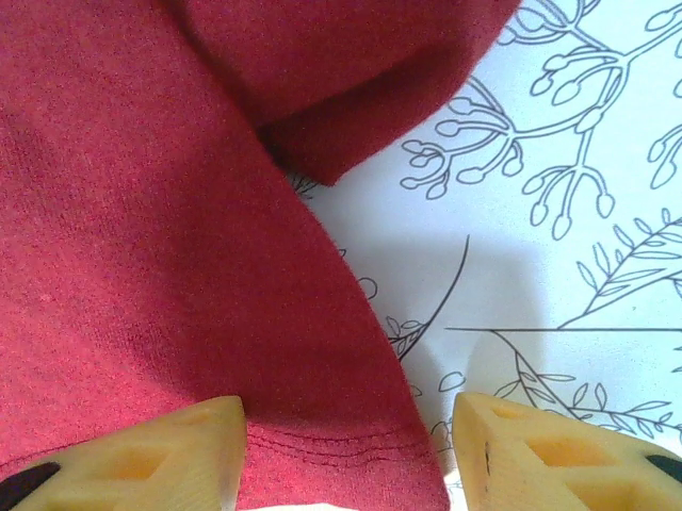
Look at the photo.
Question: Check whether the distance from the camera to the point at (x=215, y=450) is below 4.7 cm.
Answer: no

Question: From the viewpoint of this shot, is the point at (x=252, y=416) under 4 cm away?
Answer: no

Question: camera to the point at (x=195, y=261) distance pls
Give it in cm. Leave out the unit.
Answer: 8.8

